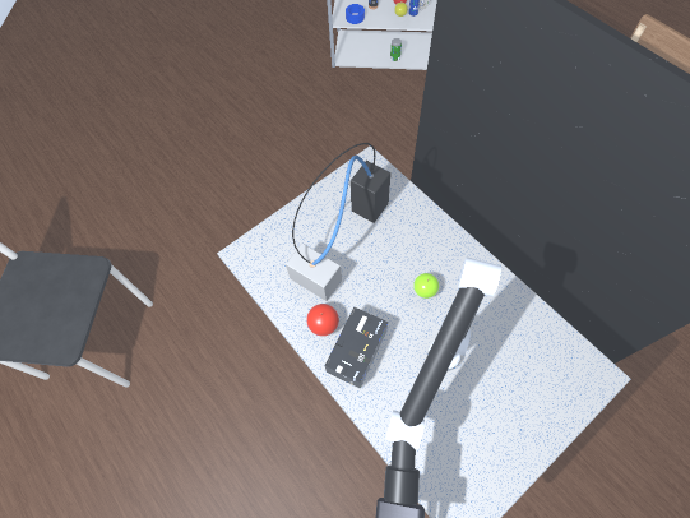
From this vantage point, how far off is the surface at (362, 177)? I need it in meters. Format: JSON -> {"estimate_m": 1.31}
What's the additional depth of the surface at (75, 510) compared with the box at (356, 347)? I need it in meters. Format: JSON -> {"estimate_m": 0.77}
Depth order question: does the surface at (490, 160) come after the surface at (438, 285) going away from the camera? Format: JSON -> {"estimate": true}
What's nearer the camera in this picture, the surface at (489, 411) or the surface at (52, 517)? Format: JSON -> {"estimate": "surface at (489, 411)"}
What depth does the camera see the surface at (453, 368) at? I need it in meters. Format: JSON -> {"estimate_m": 1.21}
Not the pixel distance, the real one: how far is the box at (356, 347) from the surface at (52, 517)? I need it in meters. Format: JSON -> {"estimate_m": 1.63}
